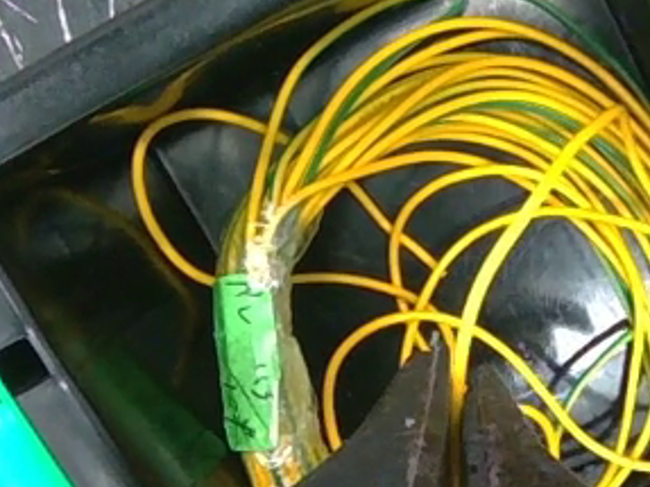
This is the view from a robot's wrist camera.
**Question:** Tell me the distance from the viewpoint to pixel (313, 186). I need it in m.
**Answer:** About 0.174 meters.

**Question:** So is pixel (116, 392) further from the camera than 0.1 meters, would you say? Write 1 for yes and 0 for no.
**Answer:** 1

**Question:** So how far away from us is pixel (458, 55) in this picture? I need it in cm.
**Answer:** Estimated at 18.8 centimeters.

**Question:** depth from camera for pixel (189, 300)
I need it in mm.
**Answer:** It's about 194 millimeters away.

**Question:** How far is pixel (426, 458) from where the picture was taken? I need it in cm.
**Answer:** Pixel (426, 458) sits about 10.0 centimeters away.

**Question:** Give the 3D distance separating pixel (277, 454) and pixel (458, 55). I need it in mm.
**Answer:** I get 82 millimeters.

